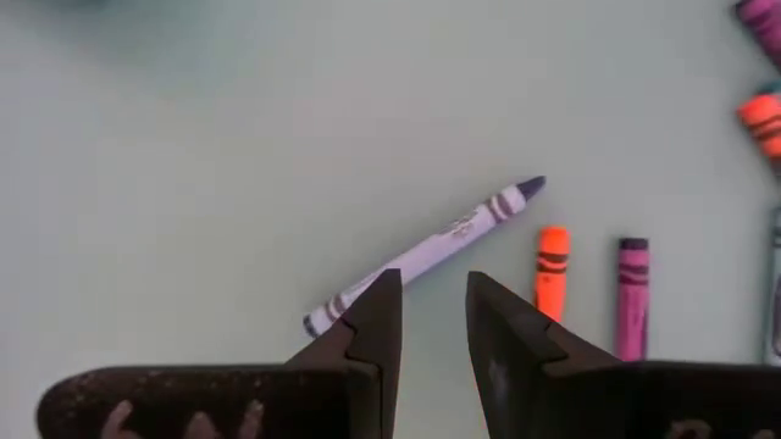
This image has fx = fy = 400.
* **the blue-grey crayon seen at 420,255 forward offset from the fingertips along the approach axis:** 2.4 cm
